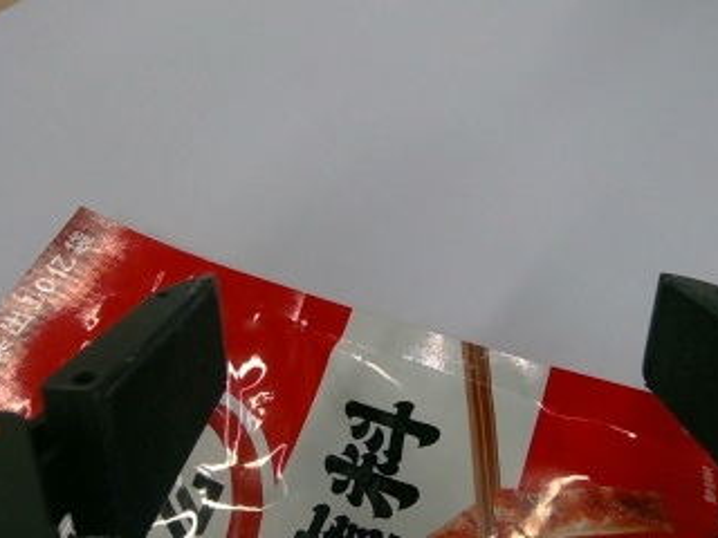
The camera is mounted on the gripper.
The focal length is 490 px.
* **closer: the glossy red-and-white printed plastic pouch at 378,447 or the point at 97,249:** The glossy red-and-white printed plastic pouch at 378,447.
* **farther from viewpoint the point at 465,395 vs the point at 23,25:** The point at 23,25.
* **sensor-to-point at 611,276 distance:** 0.14 metres.
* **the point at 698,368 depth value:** 0.08 metres.
